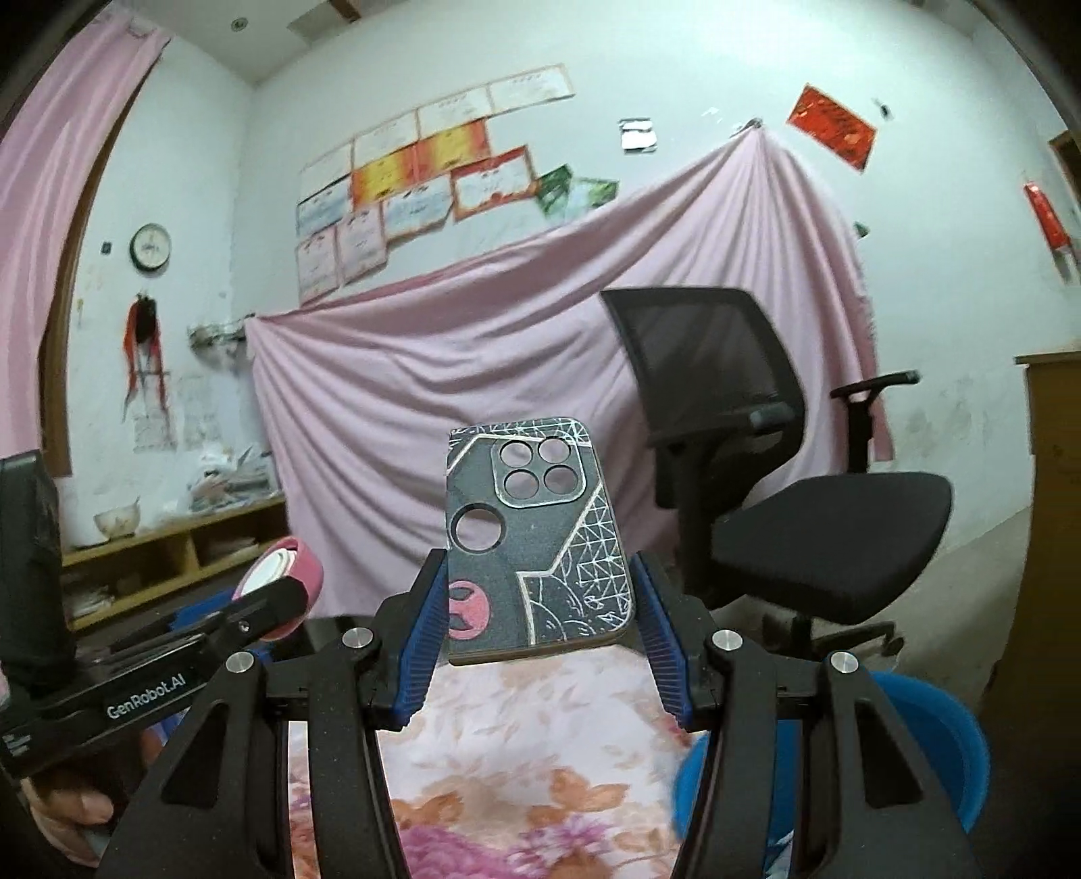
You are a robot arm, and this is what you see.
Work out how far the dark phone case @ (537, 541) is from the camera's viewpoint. approx. 111 millimeters
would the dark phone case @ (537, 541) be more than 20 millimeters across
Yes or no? yes
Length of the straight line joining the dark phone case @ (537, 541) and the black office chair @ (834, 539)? approx. 564 millimeters
